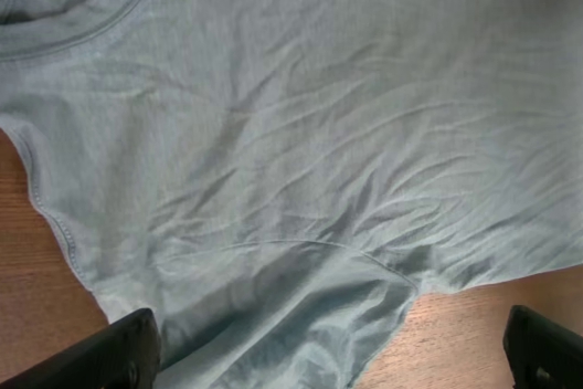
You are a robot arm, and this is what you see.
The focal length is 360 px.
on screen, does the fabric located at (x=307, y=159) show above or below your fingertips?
above
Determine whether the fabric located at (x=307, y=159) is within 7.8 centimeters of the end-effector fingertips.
no
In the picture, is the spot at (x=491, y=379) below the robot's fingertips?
yes
